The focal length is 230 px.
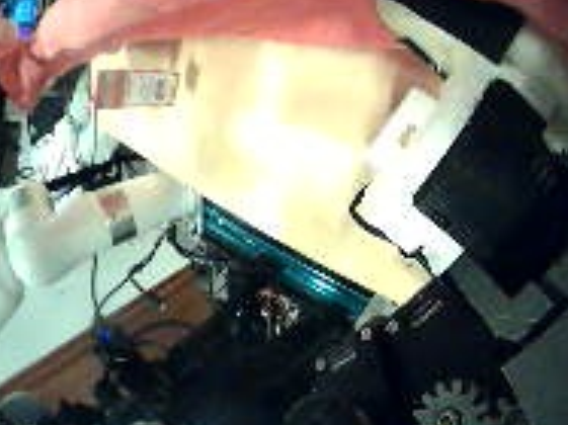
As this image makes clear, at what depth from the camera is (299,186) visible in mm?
229

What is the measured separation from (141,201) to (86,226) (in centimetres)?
9.4

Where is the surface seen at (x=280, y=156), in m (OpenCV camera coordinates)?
(-0.003, -0.056, 0.226)

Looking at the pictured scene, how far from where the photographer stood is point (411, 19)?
0.379 ft

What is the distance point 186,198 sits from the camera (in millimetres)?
403

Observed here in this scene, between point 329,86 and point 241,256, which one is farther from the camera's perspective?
point 241,256

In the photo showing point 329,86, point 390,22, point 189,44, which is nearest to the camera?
point 390,22

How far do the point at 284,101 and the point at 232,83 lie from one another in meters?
0.071

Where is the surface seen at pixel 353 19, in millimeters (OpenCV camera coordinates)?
(52, -145, 132)

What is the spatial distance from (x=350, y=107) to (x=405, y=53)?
0.061 m

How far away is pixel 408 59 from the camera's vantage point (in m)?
0.131

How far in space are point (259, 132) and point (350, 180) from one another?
0.350 feet

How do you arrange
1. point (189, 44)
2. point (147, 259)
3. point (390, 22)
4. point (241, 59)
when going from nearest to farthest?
point (390, 22)
point (241, 59)
point (189, 44)
point (147, 259)

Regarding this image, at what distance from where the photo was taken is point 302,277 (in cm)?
35.3

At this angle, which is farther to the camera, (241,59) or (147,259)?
(147,259)

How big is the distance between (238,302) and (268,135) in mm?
236

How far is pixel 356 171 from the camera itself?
7.48 inches

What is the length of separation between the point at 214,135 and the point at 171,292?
5.419 ft

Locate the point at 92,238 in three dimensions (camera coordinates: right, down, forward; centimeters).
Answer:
(-27.5, 4.3, 27.3)

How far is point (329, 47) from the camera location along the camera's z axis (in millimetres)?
157

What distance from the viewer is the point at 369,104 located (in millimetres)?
161

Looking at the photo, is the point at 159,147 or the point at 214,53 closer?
the point at 214,53

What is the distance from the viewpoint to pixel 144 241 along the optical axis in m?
1.825
